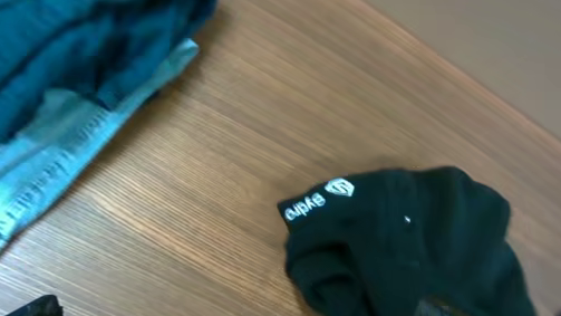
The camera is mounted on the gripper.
**Question:** Given the fingertips' 50 centimeters straight-line range, does the small white logo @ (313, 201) lie out of range?
(A) No
(B) Yes
**Answer:** A

**Question:** gripper too close to the black garment @ (395, 240). which way should it move sideways, left or right?
(A) left
(B) right
**Answer:** A

